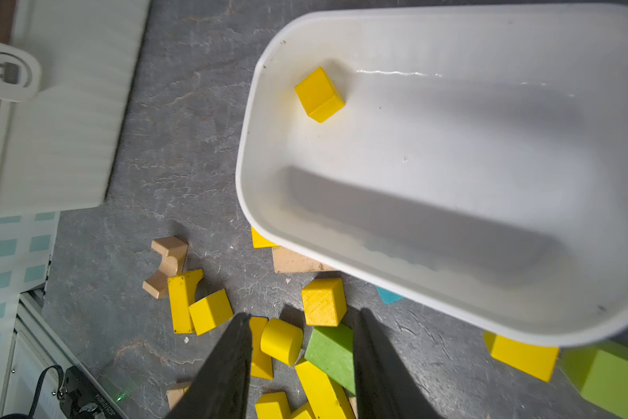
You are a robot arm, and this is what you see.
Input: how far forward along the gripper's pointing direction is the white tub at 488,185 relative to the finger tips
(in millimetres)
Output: 117 millimetres
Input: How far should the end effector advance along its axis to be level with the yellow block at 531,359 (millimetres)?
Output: 42 millimetres
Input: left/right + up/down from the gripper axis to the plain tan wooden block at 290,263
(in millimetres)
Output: left by 10 millimetres, then down by 91 millimetres
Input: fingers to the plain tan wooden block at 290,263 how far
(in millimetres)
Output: 162 millimetres
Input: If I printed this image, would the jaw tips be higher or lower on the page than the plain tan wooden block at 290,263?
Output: lower
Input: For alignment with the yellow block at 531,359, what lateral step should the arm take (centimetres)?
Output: right by 14.5 centimetres
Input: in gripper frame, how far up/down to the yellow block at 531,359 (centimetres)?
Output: down by 8.0 centimetres
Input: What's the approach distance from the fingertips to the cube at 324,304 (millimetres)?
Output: 96 millimetres
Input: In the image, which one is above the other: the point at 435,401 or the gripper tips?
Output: the gripper tips
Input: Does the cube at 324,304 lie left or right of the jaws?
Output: right
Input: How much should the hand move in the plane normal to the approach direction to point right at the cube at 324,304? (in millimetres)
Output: right by 20 millimetres, then down by 99 millimetres
